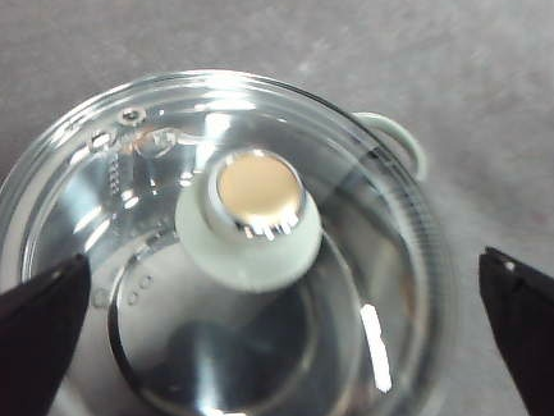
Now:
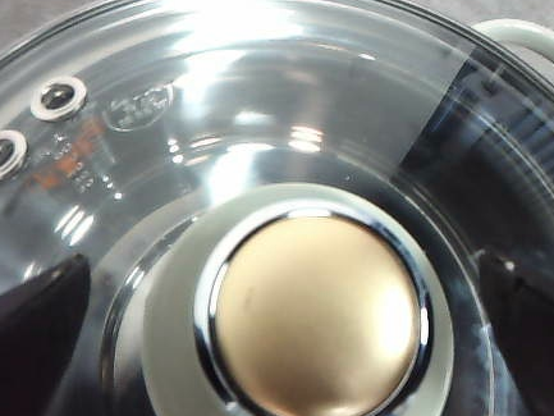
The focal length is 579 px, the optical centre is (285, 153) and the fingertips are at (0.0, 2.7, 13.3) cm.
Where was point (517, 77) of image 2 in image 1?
[370, 140]
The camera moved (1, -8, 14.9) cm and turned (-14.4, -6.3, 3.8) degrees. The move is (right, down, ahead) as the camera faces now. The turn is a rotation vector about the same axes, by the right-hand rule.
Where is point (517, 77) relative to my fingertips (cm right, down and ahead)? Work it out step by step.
In image 1: (370, 140)
Lens distortion: small
Without the rotation = (370, 140) rotated by (14.4, 6.3, -3.8) degrees = (435, -20)
Disparity in y = -20 − 77 = -97 px
Pixels from centre = -20 − 153 = -173 px
Depth = (focal length × move down − pixels from centre × move ahead) / disparity = (579 × (-8) − (-173) × 14.9) / (-97) = (-4632 − (-2577.7)) / (-97) = -2054.3 / (-97) = 21.2 cm
Right of the camera = (x − centre x) × depth / focal length = (517 − 285) × 21.2 / 579 = 8.5 cm
Down from the camera = (y − centre y) × depth / focal length = (77 − 153) × 21.2 / 579 = -2.8 cm
From the fingertips = (right, down, depth) − fingertips = (8.5, -2.8, 21.2) − (0.0, 2.7, 13.3) = (8.5, -5.5, 7.9) cm
Between the fingers? no
